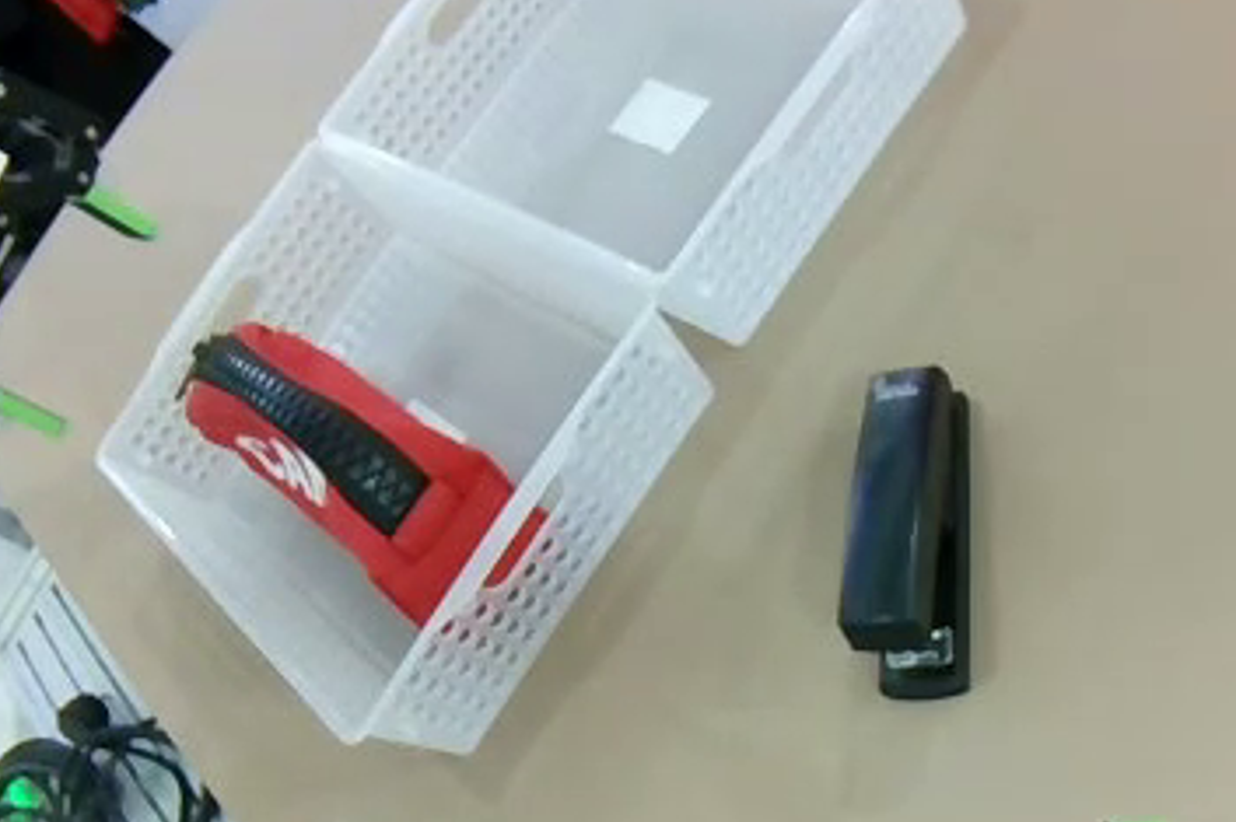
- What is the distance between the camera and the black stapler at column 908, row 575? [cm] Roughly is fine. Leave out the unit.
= 41
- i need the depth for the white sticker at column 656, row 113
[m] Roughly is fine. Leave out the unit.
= 0.63
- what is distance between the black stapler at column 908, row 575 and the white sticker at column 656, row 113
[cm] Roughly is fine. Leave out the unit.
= 33
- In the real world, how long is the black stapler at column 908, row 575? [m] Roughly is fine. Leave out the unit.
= 0.12
